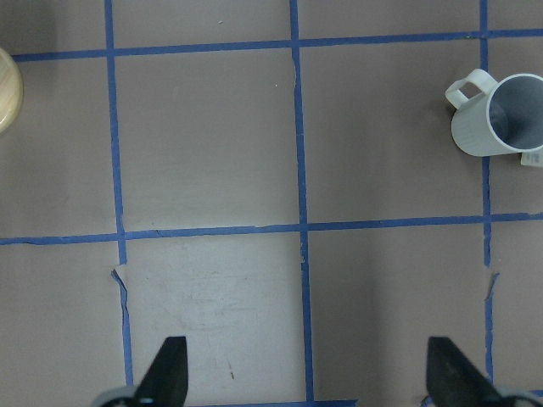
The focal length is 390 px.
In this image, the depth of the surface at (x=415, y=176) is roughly 0.51 m.
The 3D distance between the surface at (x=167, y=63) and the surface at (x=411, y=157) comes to 0.34 m.
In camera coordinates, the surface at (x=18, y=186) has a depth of 0.52 m.
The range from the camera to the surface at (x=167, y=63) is 0.51 m.
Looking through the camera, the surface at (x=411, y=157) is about 0.51 m away.
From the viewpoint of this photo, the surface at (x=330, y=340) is 0.52 m away.
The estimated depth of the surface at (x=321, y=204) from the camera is 0.52 m.
